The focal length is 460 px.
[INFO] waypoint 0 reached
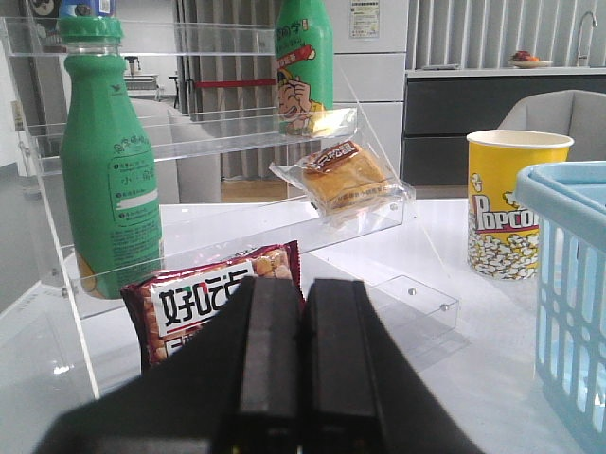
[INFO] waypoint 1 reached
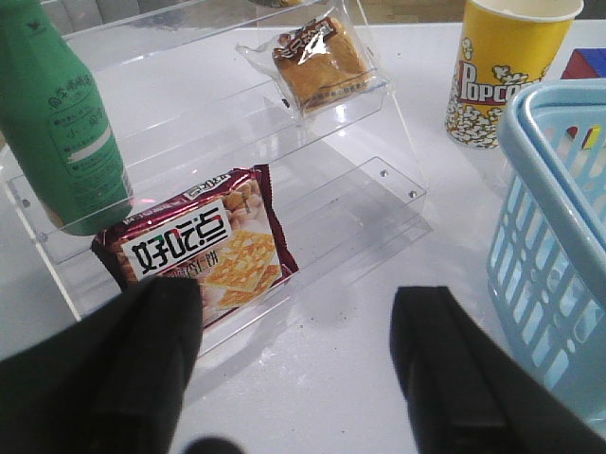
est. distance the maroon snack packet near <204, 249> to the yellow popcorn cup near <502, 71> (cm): 38.0
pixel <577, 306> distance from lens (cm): 29.8
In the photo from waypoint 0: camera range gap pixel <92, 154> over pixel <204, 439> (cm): 26.7
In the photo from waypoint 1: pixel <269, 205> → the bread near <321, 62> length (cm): 14.6
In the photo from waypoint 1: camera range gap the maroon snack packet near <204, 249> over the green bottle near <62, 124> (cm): 7.0
